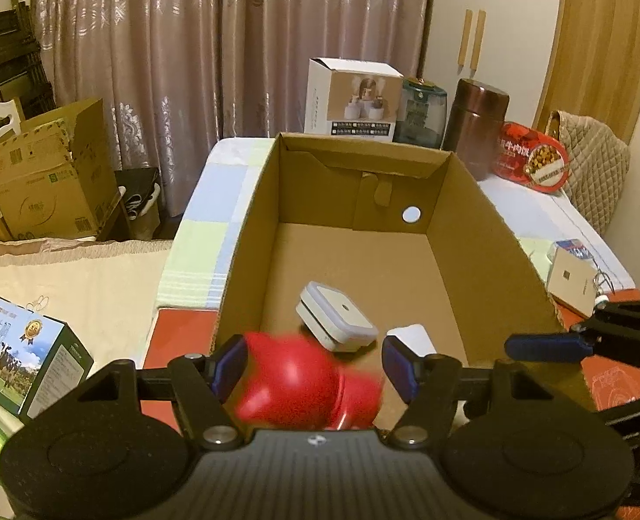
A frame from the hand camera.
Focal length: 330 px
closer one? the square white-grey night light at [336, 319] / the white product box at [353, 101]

The square white-grey night light.

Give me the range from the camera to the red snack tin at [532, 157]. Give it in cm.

About 58.6 centimetres.

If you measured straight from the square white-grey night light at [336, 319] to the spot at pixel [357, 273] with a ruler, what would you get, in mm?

About 128 millimetres.

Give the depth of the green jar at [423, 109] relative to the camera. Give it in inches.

About 20.8 inches.

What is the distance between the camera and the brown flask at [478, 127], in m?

About 0.536 metres.

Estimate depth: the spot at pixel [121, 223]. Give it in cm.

About 109.8 centimetres.

